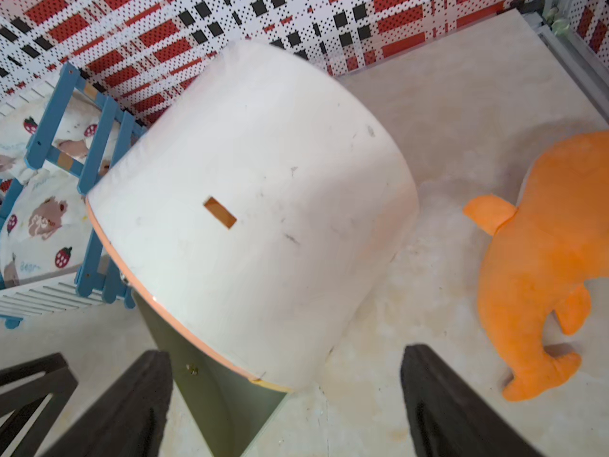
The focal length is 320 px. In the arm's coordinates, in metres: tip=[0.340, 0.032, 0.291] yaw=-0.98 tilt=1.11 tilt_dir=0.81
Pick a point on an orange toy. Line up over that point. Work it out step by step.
Orange toy: pixel (594, 245)
Spot straight below the gripper: (399, 409)
Error right in the picture ≈ 0.171 m
Error up in the picture ≈ 0.096 m
Picture right, in the arm's axes = (cos(yaw), sin(yaw)) = (cos(-0.98), sin(-0.98)) = (0.557, -0.830)
Picture up, in the arm's axes = (-sin(yaw), cos(yaw)) = (0.830, 0.557)
Move = error right × picture right + error up × picture up = 0.171 × (0.557, -0.830) + 0.096 × (0.830, 0.557) = (0.175, -0.088) m
Target = tip + move = (0.340, 0.032) + (0.175, -0.088) = (0.515, -0.056) m
Length of the move = √(0.175² + (-0.088)²) = 0.196 m
Lined up before the move (within 0.02 m)? 0.196 ≥ 0.02, so no
